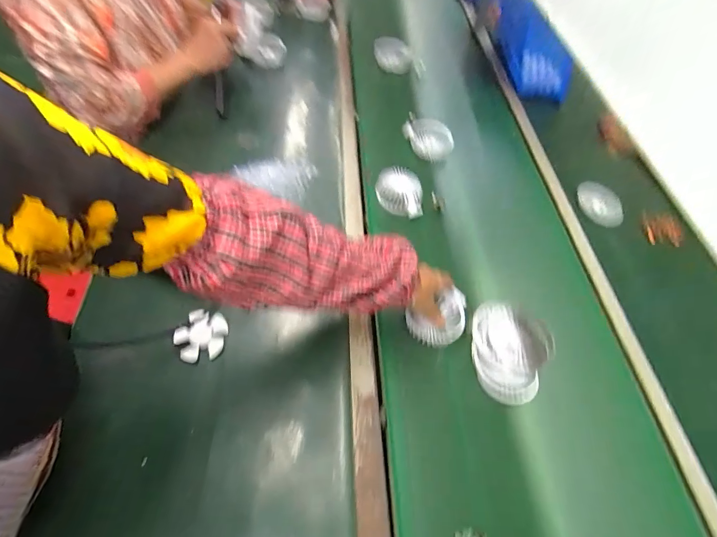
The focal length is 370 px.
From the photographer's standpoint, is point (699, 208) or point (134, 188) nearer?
point (134, 188)

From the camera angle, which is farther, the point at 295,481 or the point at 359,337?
the point at 359,337

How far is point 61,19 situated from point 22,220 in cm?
61.6

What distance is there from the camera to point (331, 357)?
54.0cm

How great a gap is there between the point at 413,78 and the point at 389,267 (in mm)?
641

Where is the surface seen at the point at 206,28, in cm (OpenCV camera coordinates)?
(-31.5, -49.6, 77.1)

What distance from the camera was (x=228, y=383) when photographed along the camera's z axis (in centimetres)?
52.3

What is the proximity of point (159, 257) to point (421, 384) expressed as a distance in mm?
483

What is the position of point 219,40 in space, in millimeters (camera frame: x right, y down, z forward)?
(-292, -479, 780)

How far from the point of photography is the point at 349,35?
1.02 metres

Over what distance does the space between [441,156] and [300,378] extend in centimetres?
54.1

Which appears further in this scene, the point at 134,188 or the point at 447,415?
the point at 447,415

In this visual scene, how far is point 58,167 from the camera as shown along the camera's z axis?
0.19 metres

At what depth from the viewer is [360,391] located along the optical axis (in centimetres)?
51.6

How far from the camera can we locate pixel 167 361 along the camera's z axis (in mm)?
512

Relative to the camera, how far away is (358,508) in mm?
441

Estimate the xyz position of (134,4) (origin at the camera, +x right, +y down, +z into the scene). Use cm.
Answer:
(-43.5, -51.2, 72.2)

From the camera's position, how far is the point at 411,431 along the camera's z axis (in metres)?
0.64

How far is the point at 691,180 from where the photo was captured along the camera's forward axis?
71.4 centimetres

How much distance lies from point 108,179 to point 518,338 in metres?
0.47

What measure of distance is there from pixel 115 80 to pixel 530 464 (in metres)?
0.96

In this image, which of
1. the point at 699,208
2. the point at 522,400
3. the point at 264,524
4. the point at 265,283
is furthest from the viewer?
the point at 699,208

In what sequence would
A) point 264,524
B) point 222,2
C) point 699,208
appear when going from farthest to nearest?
point 222,2 → point 699,208 → point 264,524
